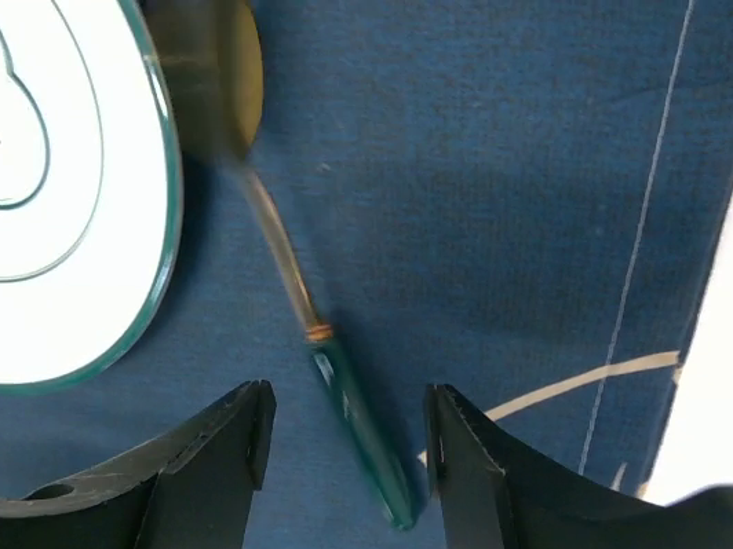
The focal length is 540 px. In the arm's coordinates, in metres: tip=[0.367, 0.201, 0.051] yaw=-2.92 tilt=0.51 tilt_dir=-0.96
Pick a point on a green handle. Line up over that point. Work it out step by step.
Green handle: at (380, 461)
Where the gripper would land: (371, 345)
Gap right in the picture: about 0.005 m
Gap up in the picture: about -0.043 m
Picture right, in the arm's axes = (cos(yaw), sin(yaw)) = (cos(-2.92), sin(-2.92)) = (-0.976, -0.220)
Picture up, in the arm's axes = (-sin(yaw), cos(yaw)) = (0.220, -0.976)
Move = gap right * picture right + gap up * picture up = 0.005 * (-0.976, -0.220) + (-0.043) * (0.220, -0.976) = (-0.014, 0.041) m
New position = tip + move = (0.367, 0.201) + (-0.014, 0.041) = (0.353, 0.242) m
Length of the move = sqrt((-0.014)^2 + 0.041^2) = 0.043 m
Already lined up (within 0.02 m)? 0.043 >= 0.02, so no
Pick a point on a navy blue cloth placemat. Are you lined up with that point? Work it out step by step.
Navy blue cloth placemat: at (498, 178)
Where the gripper would land: (371, 345)
Gap right in the picture: about 0.036 m
Gap up in the picture: about 0.054 m
Picture right, in the arm's axes = (cos(yaw), sin(yaw)) = (cos(-2.92), sin(-2.92)) = (-0.976, -0.220)
Picture up, in the arm's axes = (-sin(yaw), cos(yaw)) = (0.220, -0.976)
Move = gap right * picture right + gap up * picture up = 0.036 * (-0.976, -0.220) + 0.054 * (0.220, -0.976) = (-0.023, -0.061) m
New position = tip + move = (0.367, 0.201) + (-0.023, -0.061) = (0.344, 0.140) m
Length of the move = sqrt((-0.023)^2 + (-0.061)^2) = 0.065 m
Lined up (within 0.02 m)? 0.065 >= 0.02, so no
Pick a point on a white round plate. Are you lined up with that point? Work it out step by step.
White round plate: at (47, 157)
Where the gripper would land: (371, 345)
Gap right in the picture: about -0.103 m
Gap up in the picture: about 0.059 m
Picture right, in the arm's axes = (cos(yaw), sin(yaw)) = (cos(-2.92), sin(-2.92)) = (-0.976, -0.220)
Picture up, in the arm's axes = (-sin(yaw), cos(yaw)) = (0.220, -0.976)
Move = gap right * picture right + gap up * picture up = -0.103 * (-0.976, -0.220) + 0.059 * (0.220, -0.976) = (0.114, -0.035) m
New position = tip + move = (0.367, 0.201) + (0.114, -0.035) = (0.481, 0.166) m
Length of the move = sqrt(0.114^2 + (-0.035)^2) = 0.119 m
Lined up (within 0.02 m)? 0.119 >= 0.02, so no
